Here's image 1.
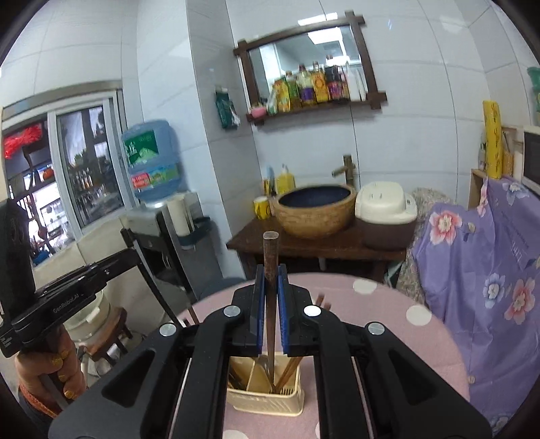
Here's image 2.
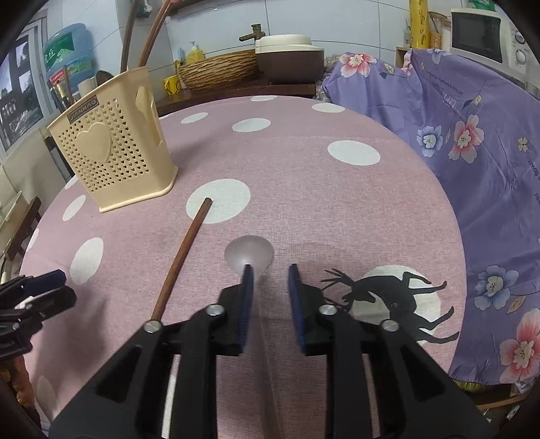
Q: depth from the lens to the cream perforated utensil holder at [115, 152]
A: roughly 18 cm
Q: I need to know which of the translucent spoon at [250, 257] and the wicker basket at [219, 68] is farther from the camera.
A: the wicker basket
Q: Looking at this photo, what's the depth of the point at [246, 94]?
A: roughly 64 cm
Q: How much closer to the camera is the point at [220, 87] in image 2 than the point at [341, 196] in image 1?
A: 26 cm
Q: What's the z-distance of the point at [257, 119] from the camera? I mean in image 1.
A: roughly 105 cm
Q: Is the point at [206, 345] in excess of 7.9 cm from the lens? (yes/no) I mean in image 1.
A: no
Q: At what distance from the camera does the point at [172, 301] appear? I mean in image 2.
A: roughly 14 cm
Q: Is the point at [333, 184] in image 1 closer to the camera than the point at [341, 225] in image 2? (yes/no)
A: no
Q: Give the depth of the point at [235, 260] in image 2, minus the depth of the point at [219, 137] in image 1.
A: -77 cm
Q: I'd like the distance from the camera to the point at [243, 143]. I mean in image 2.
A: roughly 30 cm
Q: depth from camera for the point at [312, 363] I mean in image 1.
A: roughly 35 cm
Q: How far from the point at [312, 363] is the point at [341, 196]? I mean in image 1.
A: roughly 76 cm
